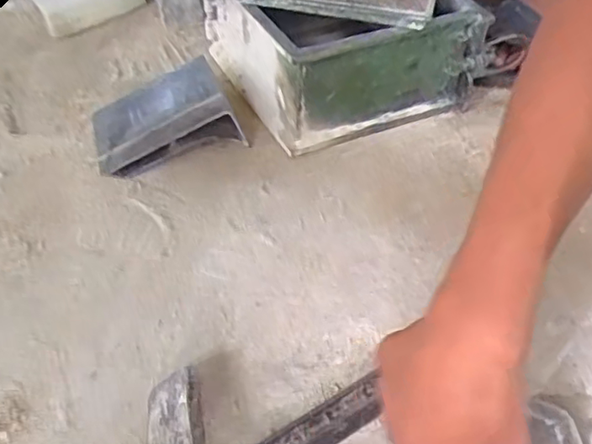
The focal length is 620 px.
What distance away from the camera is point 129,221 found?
1.939ft

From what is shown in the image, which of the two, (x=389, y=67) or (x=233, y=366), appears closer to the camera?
(x=233, y=366)

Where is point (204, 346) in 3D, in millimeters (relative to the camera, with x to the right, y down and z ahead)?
(-76, 103, 515)

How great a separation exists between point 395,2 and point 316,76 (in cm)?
10.1

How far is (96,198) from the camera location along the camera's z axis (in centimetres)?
61.1

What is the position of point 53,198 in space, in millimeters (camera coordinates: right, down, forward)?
(-241, -23, 616)

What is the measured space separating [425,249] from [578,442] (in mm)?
197

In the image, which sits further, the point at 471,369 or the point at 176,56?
the point at 176,56

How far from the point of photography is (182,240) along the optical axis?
1.892 feet

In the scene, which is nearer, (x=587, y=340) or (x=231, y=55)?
(x=587, y=340)

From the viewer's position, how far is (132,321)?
1.723 feet

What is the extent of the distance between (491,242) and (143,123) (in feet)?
1.393

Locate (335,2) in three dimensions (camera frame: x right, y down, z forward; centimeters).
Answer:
(3.7, -20.9, 59.2)

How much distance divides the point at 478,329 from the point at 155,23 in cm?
64.9

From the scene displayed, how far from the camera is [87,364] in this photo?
0.505 m

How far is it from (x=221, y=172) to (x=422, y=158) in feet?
0.685

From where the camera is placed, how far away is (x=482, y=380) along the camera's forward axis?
31.2cm

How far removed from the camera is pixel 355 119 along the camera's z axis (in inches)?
25.71

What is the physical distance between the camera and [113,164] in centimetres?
61.2

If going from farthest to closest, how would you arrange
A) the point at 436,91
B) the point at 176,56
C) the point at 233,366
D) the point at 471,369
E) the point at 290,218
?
the point at 176,56, the point at 436,91, the point at 290,218, the point at 233,366, the point at 471,369

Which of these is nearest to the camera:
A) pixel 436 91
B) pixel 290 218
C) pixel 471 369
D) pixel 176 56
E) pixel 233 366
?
pixel 471 369

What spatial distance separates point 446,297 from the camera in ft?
1.085
